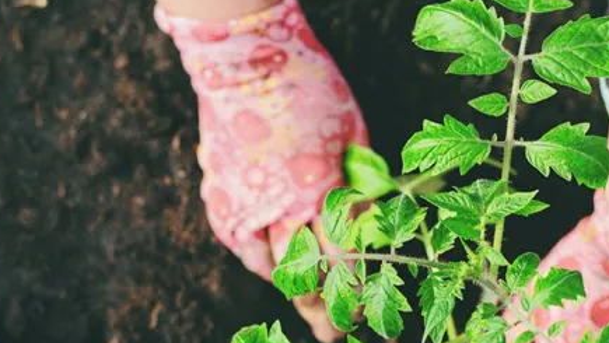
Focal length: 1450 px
Estimate the distance between the camera and the green leaf at (x=601, y=46).
Answer:
25.4 inches
Estimate how far from the lens the pink floral glove at (x=608, y=298) is.
Answer:
35.3 inches
Camera-to-green stem at (x=511, y=126) range?
Answer:
26.7 inches
Find the depth of the spot at pixel (x=252, y=66).
Answer:
37.7 inches
From this vantage point, how far off is the spot at pixel (x=198, y=174)?
Answer:
41.4 inches
Guess how far the spot at pixel (x=101, y=63) is from the lens.
Answer:
42.1 inches
What's the distance to the spot at pixel (x=394, y=84) from the camera position?
Answer:
41.3 inches
Between the green stem at (x=511, y=126) and the pink floral glove at (x=608, y=298), how far is it?
Answer:
9.8 inches
